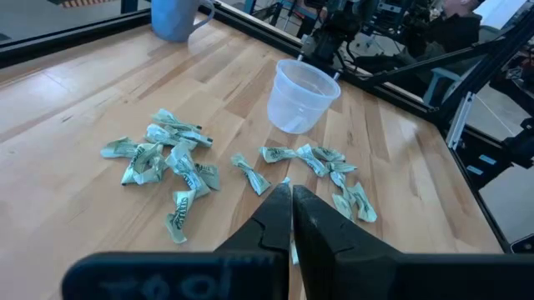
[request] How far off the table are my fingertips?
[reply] I'd estimate 158 millimeters.
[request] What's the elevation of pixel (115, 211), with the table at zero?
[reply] It's 0 millimeters up.
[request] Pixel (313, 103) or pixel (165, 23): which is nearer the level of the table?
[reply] Pixel (165, 23) is lower.
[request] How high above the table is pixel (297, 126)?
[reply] It's 18 millimeters up.
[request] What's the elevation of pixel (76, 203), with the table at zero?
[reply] It's 0 millimeters up.
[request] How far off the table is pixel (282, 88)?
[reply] Its height is 69 millimeters.
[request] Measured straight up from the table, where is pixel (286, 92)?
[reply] Its height is 67 millimeters.
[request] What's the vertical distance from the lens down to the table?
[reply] The camera is at 235 millimeters.
